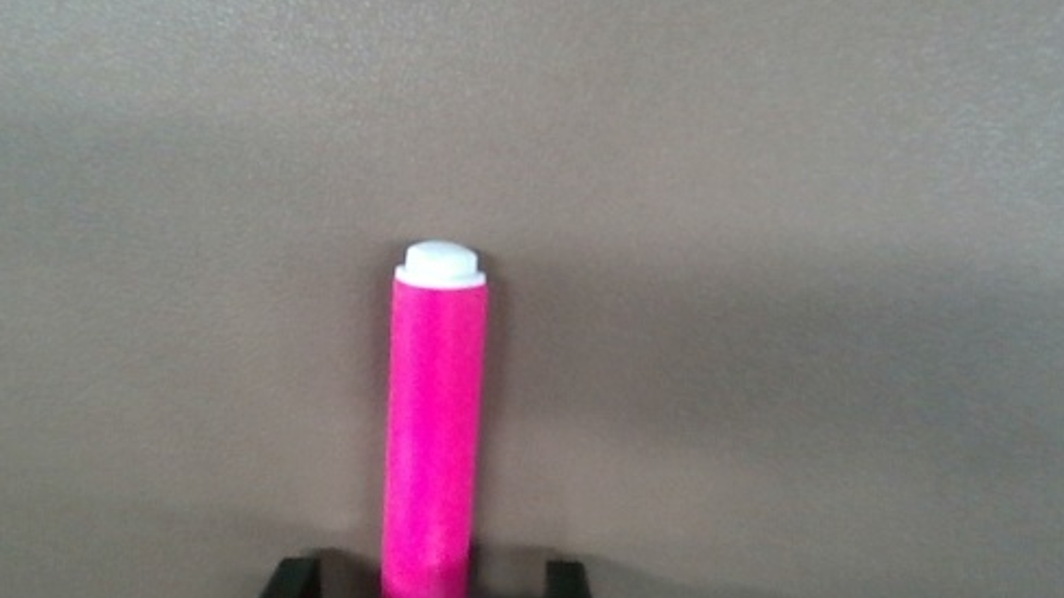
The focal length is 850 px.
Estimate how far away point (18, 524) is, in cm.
16.1
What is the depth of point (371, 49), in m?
0.142
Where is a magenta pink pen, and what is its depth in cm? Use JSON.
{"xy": [437, 291], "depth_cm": 13.2}
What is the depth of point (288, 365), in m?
0.153
